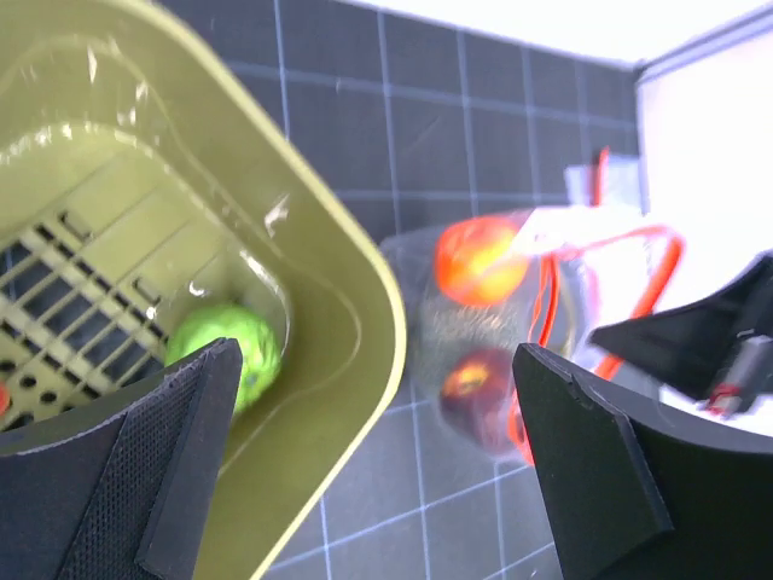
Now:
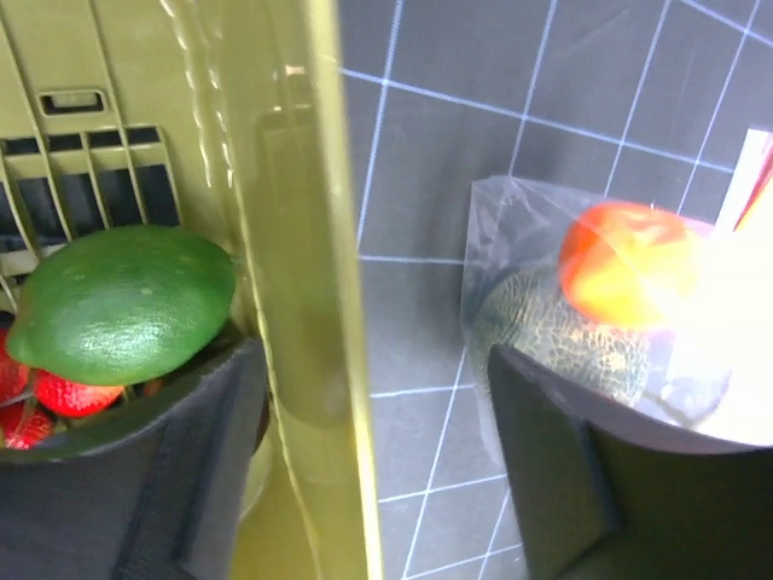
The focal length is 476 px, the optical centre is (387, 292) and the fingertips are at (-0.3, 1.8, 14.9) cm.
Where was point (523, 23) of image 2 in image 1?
[374, 139]
